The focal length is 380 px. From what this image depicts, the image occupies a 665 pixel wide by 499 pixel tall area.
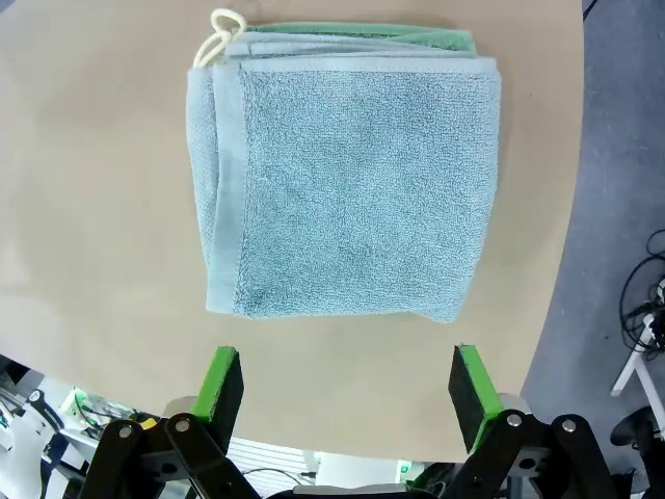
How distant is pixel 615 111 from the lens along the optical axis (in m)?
0.858

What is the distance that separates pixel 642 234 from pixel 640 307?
0.318 metres

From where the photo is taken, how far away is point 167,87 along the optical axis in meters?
0.254

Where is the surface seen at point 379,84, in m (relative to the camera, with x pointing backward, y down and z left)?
(-0.188, -0.091, -0.024)

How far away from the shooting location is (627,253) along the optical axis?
1050mm

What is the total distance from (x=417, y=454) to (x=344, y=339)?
204 millimetres

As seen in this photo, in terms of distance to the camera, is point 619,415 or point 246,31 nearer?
point 246,31

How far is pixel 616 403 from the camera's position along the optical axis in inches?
54.24

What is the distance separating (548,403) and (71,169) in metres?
1.853

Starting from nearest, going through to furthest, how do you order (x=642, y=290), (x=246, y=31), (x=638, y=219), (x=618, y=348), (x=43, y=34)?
1. (x=246, y=31)
2. (x=43, y=34)
3. (x=638, y=219)
4. (x=642, y=290)
5. (x=618, y=348)

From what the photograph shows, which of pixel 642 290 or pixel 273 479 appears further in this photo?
pixel 642 290

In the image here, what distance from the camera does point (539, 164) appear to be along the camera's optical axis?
0.231m

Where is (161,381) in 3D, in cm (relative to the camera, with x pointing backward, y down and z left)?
(-44.4, 16.7, 22.8)

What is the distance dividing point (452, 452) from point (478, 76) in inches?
15.92

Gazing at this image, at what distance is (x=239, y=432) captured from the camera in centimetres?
46.2

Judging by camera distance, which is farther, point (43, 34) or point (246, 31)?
point (43, 34)

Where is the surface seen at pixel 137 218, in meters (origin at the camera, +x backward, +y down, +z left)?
(-0.320, -0.033, 0.184)

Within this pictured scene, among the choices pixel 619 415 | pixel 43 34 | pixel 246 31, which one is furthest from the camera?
pixel 619 415

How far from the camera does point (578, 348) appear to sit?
1277 millimetres

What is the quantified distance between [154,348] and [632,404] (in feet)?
6.780

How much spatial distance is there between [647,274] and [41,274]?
1.702 meters

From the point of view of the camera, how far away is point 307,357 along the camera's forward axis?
35.9 centimetres

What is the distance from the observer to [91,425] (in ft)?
2.581
